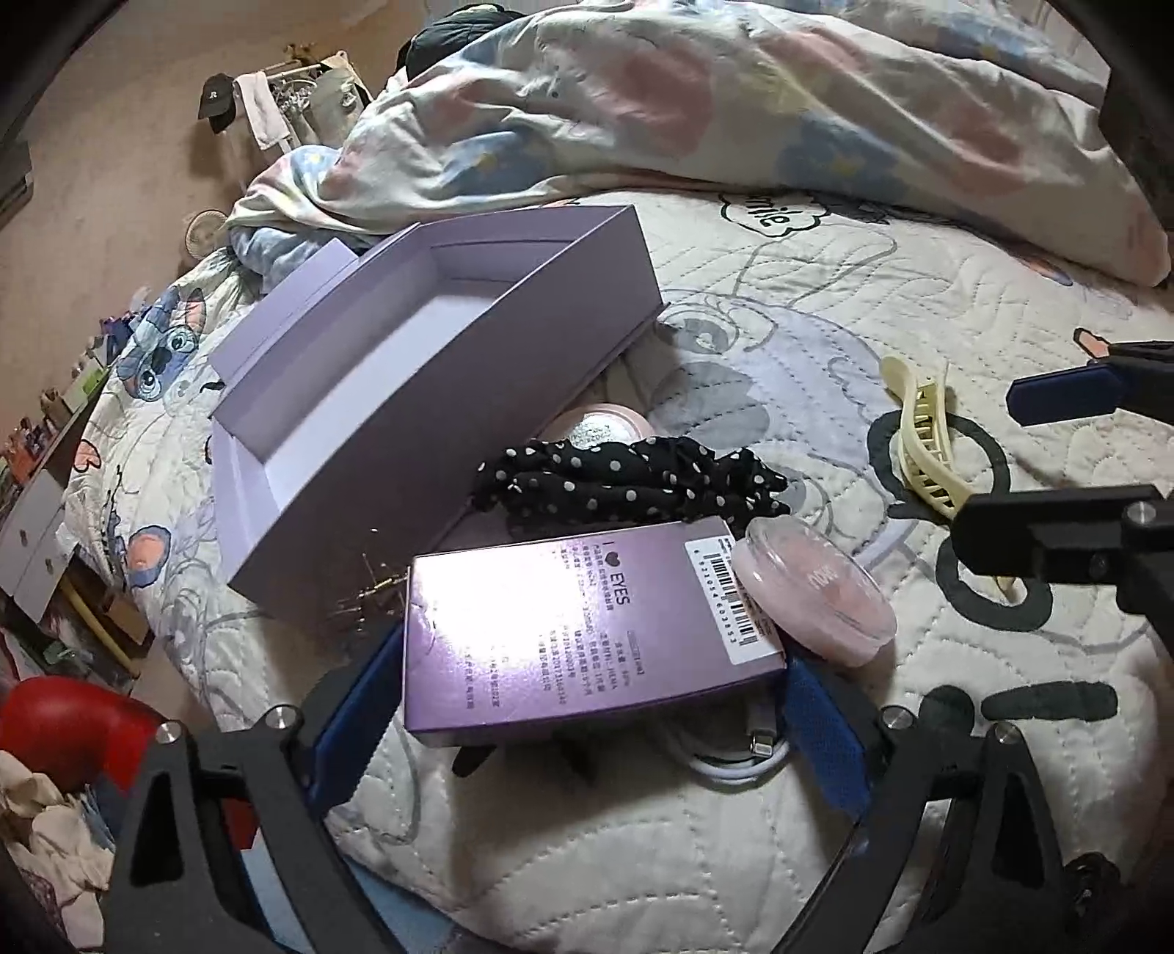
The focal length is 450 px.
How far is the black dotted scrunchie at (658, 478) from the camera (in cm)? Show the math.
Real span ~ 9.5 cm
Opposite edges: (478, 470), (780, 492)
Apparent span = sqrt((780 - 478)**2 + (492 - 470)**2) = 303 px
Distance from the camera = focal length * real span / apparent span = 450 * 9.5 / 303 = 14.1 cm
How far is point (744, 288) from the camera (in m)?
0.231
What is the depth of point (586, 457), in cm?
13.1
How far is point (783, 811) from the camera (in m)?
0.084
